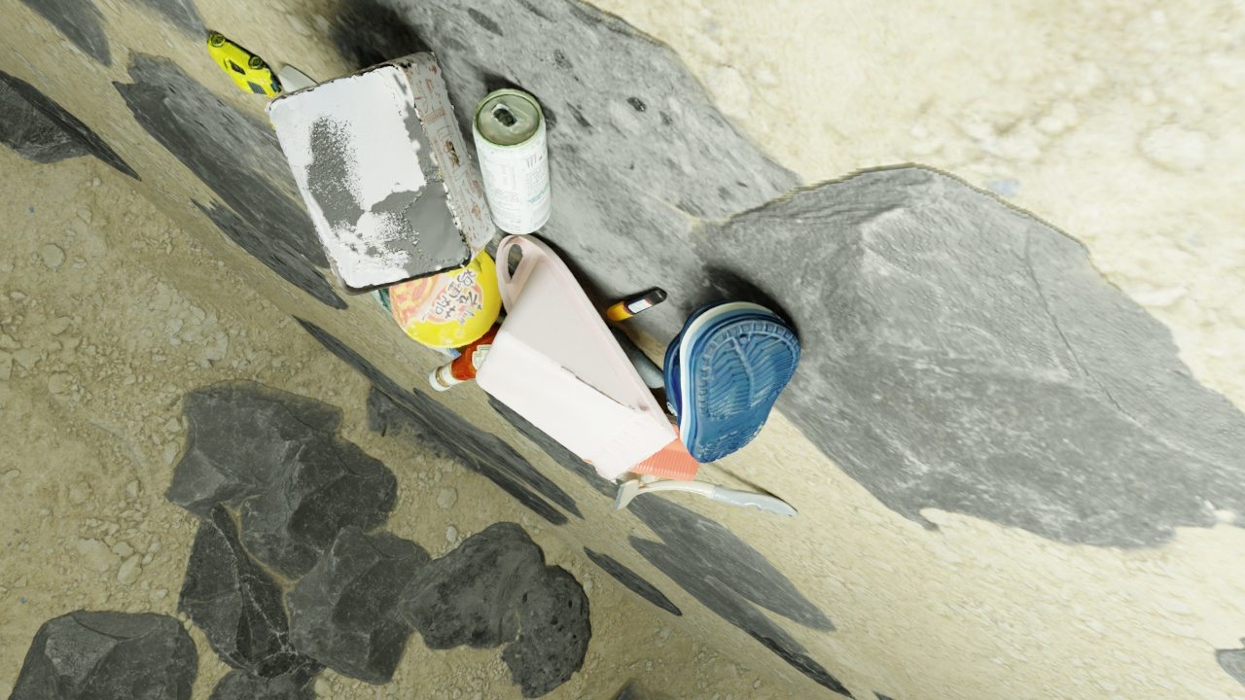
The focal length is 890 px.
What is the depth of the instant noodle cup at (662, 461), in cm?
112.8
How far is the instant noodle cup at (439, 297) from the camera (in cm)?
113.4
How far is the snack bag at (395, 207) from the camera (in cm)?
101.5
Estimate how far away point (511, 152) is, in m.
0.735
